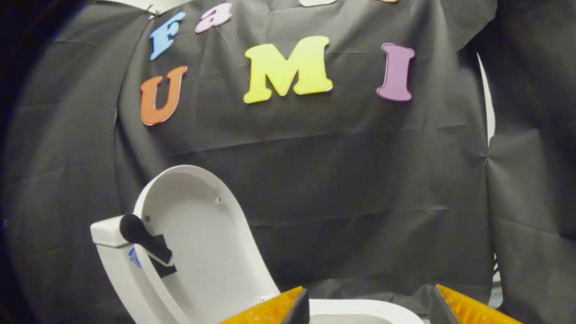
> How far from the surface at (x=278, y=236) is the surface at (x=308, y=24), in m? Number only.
1.167
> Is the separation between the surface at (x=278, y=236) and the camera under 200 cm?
Yes.
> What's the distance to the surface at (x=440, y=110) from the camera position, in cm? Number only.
88.0
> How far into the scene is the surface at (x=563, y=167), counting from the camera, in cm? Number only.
32.9
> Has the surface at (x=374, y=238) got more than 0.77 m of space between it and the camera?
Yes.
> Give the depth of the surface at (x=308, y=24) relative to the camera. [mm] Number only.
1029
